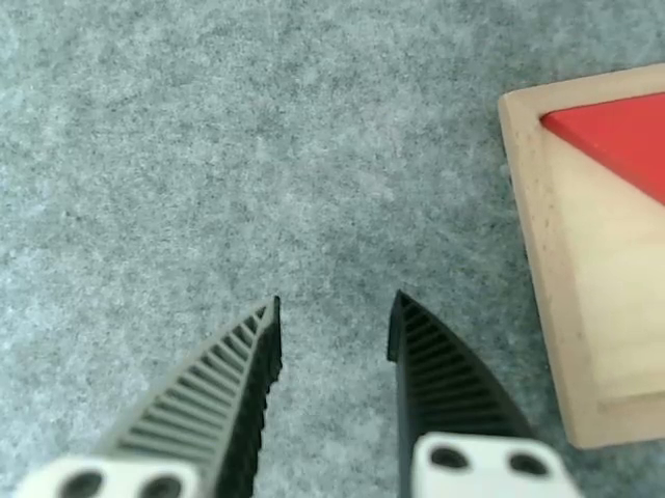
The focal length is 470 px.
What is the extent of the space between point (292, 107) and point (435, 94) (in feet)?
0.17

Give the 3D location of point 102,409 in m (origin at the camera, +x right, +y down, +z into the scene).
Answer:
(-0.081, 0.056, 0.168)

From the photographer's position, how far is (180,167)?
0.565 ft

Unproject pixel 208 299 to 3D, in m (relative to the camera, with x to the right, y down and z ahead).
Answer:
(-0.044, 0.017, 0.169)

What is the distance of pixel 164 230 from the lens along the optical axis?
0.562 feet

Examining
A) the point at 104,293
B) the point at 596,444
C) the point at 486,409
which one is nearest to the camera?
the point at 486,409

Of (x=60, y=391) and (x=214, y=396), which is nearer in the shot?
(x=214, y=396)

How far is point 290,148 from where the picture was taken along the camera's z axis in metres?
0.17

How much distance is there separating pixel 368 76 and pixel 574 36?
0.245ft

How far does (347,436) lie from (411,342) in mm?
70

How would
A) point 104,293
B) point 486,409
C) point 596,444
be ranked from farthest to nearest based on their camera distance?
point 104,293 → point 596,444 → point 486,409

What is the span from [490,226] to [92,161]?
147 millimetres

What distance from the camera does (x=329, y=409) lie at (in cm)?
16.3

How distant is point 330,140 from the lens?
0.17m

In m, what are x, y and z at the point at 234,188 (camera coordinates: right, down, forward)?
(-0.035, -0.023, 0.171)

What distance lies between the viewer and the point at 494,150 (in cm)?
16.6

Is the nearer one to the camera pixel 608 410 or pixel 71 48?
pixel 608 410

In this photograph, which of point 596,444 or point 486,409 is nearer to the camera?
point 486,409

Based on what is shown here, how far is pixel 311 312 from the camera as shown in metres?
0.17

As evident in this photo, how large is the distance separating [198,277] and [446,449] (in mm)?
118

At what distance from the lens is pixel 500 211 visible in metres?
0.17

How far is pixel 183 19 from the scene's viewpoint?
17.7cm

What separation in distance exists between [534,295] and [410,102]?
8.1cm
